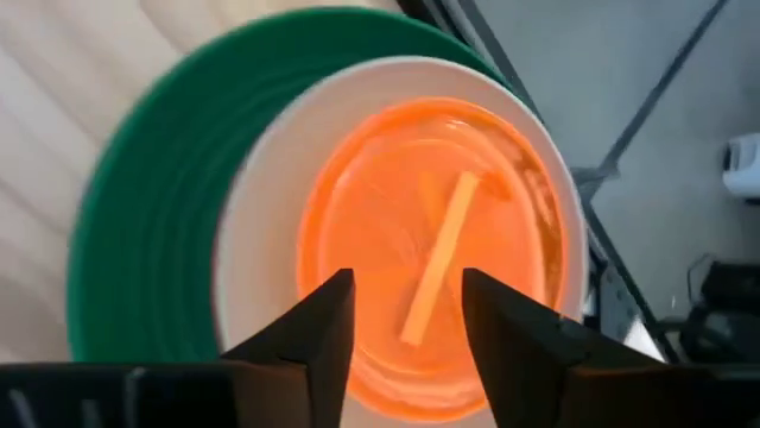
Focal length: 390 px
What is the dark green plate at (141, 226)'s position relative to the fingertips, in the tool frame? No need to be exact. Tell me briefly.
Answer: About 4 in left, 0 in up and 1 in forward.
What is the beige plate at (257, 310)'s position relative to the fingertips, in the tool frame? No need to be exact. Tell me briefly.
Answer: About 2 in left, 1 in down and 1 in forward.
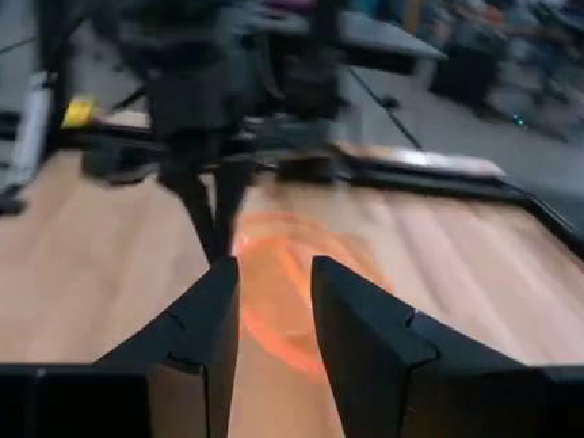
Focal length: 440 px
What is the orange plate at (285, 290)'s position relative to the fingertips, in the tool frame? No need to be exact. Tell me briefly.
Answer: About 1 in right, 7 in down and 11 in forward.
